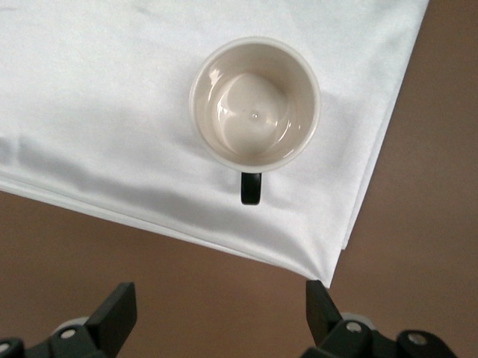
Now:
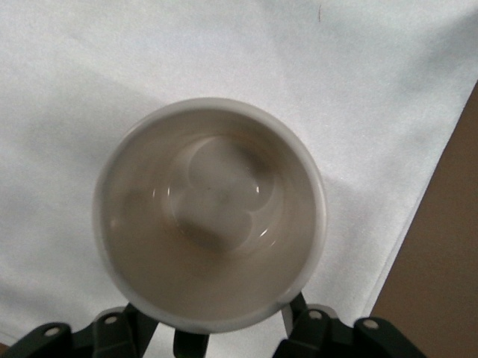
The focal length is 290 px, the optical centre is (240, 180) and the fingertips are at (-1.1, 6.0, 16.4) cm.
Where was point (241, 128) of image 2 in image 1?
[263, 62]
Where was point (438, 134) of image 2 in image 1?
[405, 37]
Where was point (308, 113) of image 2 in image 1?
[311, 40]
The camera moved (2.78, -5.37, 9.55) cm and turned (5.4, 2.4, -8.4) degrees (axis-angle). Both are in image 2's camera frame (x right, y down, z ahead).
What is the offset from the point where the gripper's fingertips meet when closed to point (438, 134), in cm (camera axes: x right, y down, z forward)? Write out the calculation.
Same point in image 1: (405, 37)
Lens distortion: small
Corrected for the turn = (405, 37) rotated by (-5.4, -2.4, 8.4) degrees = (400, 95)
Disparity in y = 95 − 134 = -39 px
Pixels from centre = 95 − 180 = -85 px
Depth = (focal length × move down − pixels from centre × move ahead) ÷ disparity = (290 × (-5.37) − (-85) × 9.55) ÷ (-39) = (-1557.3 − (-811.75)) ÷ (-39) = -745.55 ÷ (-39) = 19.1 cm
Right of the camera ≈ 13.2 cm
Down from the camera ≈ -3.1 cm
Offset = (right, down, depth) − fingertips = (13.2, -3.1, 19.1) − (-1.1, 6.0, 16.4) = (14.3, -9.1, 2.7) cm
Between the fingers? no
